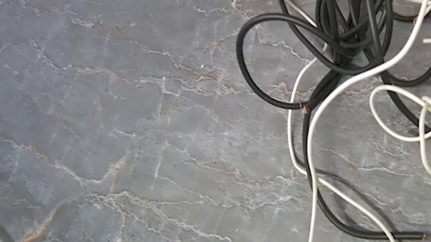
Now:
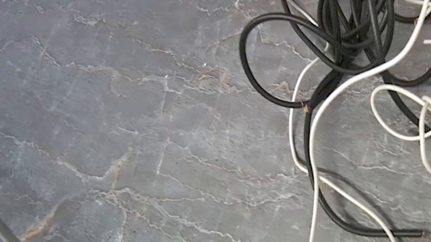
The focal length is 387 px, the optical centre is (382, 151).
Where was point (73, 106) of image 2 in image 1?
[71, 108]
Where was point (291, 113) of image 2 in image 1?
[290, 114]
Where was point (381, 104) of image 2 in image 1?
[380, 104]
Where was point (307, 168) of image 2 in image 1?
[305, 170]
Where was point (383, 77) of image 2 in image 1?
[382, 77]
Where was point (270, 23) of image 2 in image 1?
[268, 23]
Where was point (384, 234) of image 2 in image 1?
[385, 236]
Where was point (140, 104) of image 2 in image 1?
[138, 106]
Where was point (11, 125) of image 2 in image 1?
[8, 128]
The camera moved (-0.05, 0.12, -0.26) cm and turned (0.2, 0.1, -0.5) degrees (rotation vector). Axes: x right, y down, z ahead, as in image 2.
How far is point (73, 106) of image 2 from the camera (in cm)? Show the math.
Same point in image 1: (71, 108)
Lens distortion: small
Corrected for the turn = (71, 108) rotated by (-0.2, -0.1, 0.5) degrees = (70, 107)
Shift in x = 70 − 73 = -3 px, too small to triangulate
Depth ≈ 30.2 cm
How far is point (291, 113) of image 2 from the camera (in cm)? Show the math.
Same point in image 1: (290, 114)
Lens distortion: small
Corrected for the turn = (290, 114) rotated by (-0.2, -0.1, 0.5) degrees = (290, 115)
Shift in y = 115 − 113 = 2 px, too small to triangulate
Depth ≈ 21.9 cm
